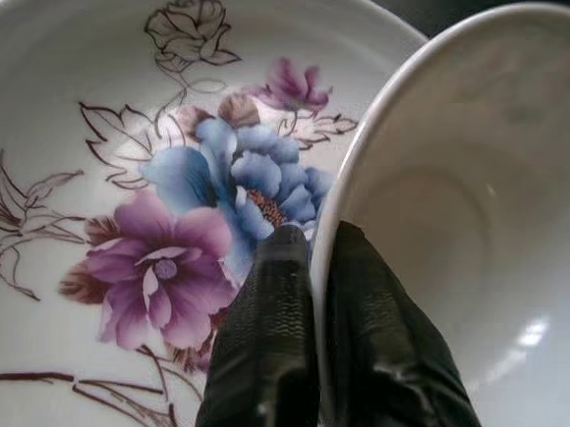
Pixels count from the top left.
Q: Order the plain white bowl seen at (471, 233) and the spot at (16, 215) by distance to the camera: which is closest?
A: the spot at (16, 215)
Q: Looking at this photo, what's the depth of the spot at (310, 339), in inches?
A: around 2.4 in
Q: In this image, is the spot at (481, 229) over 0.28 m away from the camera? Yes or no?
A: no
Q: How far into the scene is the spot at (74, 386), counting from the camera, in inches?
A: around 4.0 in
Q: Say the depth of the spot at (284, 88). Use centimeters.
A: around 15.5 cm
